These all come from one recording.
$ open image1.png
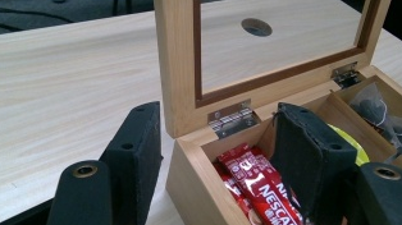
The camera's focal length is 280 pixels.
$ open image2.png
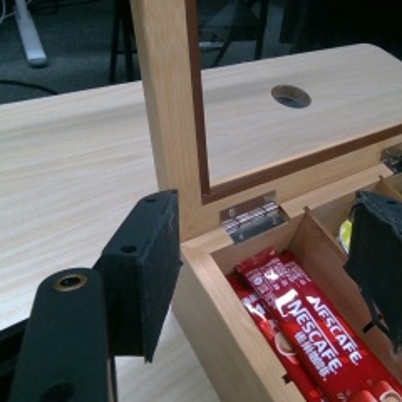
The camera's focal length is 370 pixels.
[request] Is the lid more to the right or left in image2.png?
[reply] Right
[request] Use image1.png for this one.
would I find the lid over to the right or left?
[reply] Right
